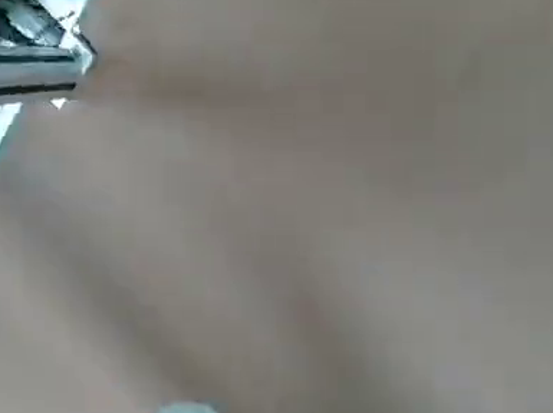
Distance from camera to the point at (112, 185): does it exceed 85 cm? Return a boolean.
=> false
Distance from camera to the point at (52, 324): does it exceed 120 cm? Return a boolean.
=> false
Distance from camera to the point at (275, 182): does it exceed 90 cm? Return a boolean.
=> false
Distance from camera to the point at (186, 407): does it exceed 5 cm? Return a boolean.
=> true
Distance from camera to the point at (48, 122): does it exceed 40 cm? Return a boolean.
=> true
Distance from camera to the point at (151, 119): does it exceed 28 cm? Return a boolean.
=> true
